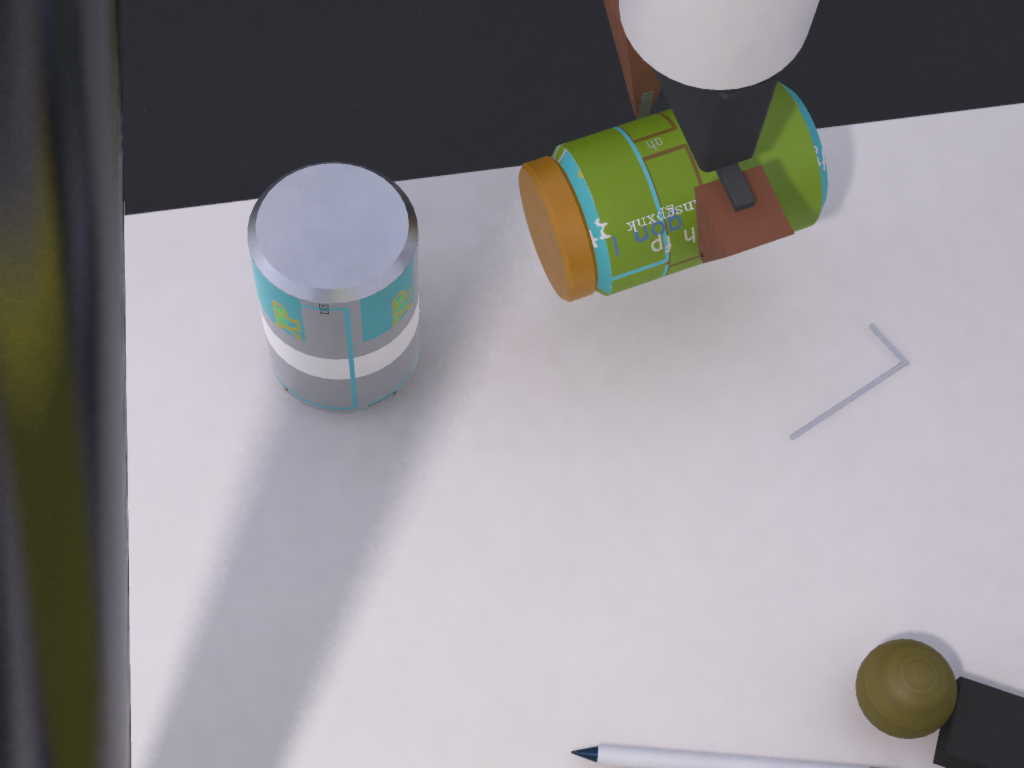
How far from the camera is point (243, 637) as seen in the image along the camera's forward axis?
2.174 ft

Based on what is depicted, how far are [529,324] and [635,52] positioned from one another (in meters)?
0.16

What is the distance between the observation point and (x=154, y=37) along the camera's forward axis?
1626 mm

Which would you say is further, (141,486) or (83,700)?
(141,486)

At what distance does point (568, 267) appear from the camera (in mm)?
668

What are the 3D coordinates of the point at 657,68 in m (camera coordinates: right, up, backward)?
(0.054, 0.117, -0.549)

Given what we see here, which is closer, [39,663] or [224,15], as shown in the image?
[39,663]

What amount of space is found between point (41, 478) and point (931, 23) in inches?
63.09

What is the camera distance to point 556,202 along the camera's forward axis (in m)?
0.66

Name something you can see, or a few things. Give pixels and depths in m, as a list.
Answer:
- ball (906, 689): 0.624 m
- hex key (859, 391): 0.736 m

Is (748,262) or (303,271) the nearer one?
(303,271)

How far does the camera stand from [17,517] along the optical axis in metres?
0.26

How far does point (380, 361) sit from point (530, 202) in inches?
4.07

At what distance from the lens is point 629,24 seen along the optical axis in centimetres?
54.7

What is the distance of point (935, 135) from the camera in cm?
82.1

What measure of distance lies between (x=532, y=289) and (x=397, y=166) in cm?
83.0

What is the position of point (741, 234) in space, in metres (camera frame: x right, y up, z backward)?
(0.094, 0.061, -0.604)

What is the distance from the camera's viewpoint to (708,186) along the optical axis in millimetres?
612
